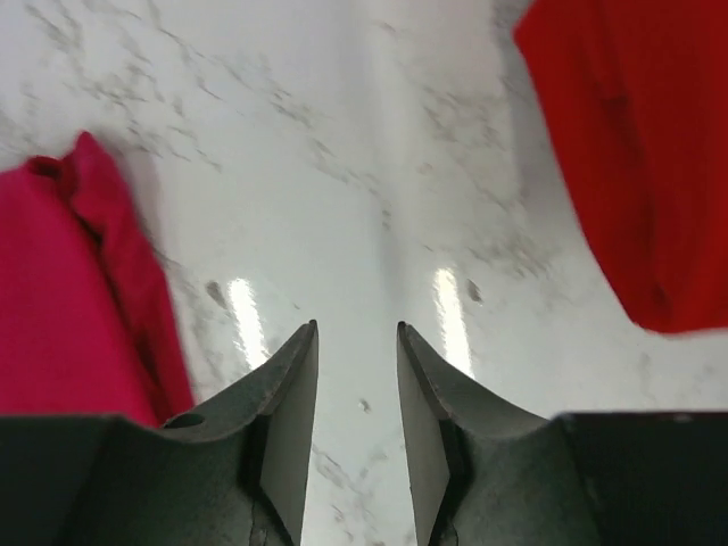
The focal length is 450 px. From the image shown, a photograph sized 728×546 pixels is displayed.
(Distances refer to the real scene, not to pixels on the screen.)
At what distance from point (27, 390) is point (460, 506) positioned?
0.227m

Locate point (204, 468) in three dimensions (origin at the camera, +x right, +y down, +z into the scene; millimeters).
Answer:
(-17, 21, 47)

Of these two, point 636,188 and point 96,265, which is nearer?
point 636,188

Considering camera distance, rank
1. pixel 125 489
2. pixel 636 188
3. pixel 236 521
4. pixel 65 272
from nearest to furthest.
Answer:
pixel 125 489 → pixel 236 521 → pixel 636 188 → pixel 65 272

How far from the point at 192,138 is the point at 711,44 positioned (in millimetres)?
198

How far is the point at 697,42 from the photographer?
4.27 inches

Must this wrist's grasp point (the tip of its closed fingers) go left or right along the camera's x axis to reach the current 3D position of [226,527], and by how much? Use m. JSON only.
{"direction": "left", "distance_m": 0.016}

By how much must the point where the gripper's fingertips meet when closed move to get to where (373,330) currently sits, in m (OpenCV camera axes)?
(0.008, 0.007, 0.074)

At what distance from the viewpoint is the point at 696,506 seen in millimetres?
30

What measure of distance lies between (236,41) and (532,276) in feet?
0.590

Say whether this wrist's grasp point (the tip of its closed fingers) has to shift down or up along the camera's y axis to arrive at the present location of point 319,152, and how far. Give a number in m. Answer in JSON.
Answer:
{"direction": "up", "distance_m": 0.078}

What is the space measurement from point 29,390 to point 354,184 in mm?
182

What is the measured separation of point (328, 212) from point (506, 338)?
108 millimetres

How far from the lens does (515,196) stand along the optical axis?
0.689 feet

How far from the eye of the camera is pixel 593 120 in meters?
0.151

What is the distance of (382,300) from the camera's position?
22.1cm

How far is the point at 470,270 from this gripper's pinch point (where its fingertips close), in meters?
0.090

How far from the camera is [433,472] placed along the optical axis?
0.075 meters

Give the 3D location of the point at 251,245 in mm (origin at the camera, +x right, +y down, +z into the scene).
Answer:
(-54, -14, 220)

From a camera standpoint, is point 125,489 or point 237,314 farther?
point 237,314

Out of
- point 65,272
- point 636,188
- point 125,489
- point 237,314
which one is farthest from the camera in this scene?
point 237,314

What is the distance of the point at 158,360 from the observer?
22.1cm

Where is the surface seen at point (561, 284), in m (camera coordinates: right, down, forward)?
(0.097, 0.005, 0.215)

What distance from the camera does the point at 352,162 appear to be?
212 mm

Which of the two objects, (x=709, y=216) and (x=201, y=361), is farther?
(x=201, y=361)

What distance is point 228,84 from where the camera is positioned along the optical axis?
209 millimetres
